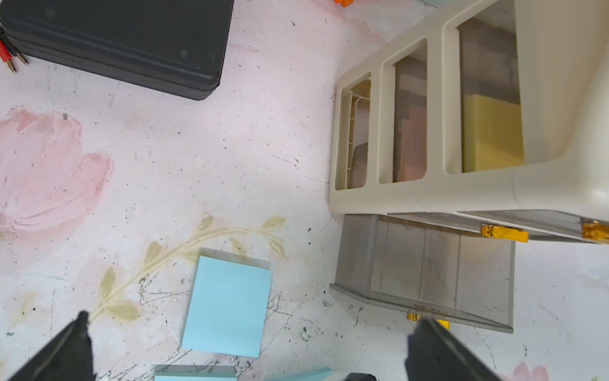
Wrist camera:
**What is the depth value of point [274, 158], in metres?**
roughly 0.393 metres

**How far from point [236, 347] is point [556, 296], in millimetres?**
roughly 473 millimetres

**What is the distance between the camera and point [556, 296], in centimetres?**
roughly 57.8 centimetres

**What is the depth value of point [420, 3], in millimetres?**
roughly 518 millimetres

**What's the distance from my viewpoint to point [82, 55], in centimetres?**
roughly 26.7 centimetres

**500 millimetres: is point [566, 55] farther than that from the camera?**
nope

